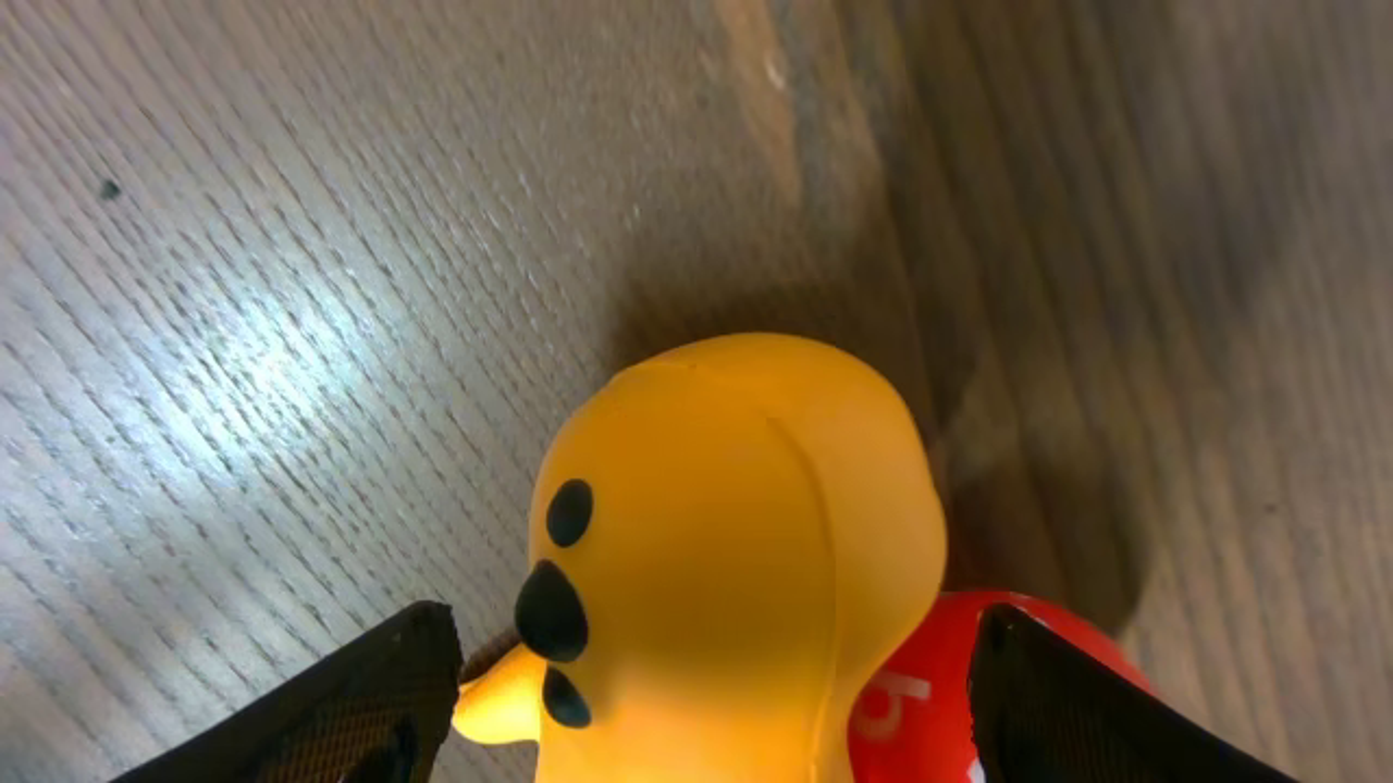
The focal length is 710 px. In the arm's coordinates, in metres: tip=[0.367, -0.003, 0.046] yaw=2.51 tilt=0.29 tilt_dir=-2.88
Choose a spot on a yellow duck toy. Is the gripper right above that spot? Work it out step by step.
Yellow duck toy: pixel (736, 542)
Spot straight below the gripper: (694, 643)
Gap right in the picture ≈ 0.004 m
Gap up in the picture ≈ 0.017 m
Picture right, in the arm's axes = (cos(yaw), sin(yaw)) = (cos(2.51), sin(2.51)) = (-0.807, 0.590)
Picture up, in the arm's axes = (-sin(yaw), cos(yaw)) = (-0.590, -0.807)
Move = gap right × picture right + gap up × picture up = 0.004 × (-0.807, 0.590) + 0.017 × (-0.590, -0.807) = (-0.013, -0.011) m
Target = tip + move = (0.367, -0.003) + (-0.013, -0.011) = (0.354, -0.014) m
Distance to move = √((-0.013)² + (-0.011)²) = 0.017 m
Lined up (within 0.02 m)? 0.017 < 0.02, so yes
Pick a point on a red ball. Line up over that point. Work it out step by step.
Red ball: pixel (910, 716)
Spot straight below the gripper: (694, 643)
Gap right in the picture ≈ 0.041 m
Gap up in the picture ≈ -0.028 m
Picture right, in the arm's axes = (cos(yaw), sin(yaw)) = (cos(2.51), sin(2.51)) = (-0.807, 0.590)
Picture up, in the arm's axes = (-sin(yaw), cos(yaw)) = (-0.590, -0.807)
Move = gap right × picture right + gap up × picture up = 0.041 × (-0.807, 0.590) + (-0.028) × (-0.590, -0.807) = (-0.017, 0.047) m
Target = tip + move = (0.367, -0.003) + (-0.017, 0.047) = (0.350, 0.044) m
Distance to move = √((-0.017)² + 0.047²) = 0.050 m
Lined up before moving (within 0.02 m)? 0.050 ≥ 0.02, so no
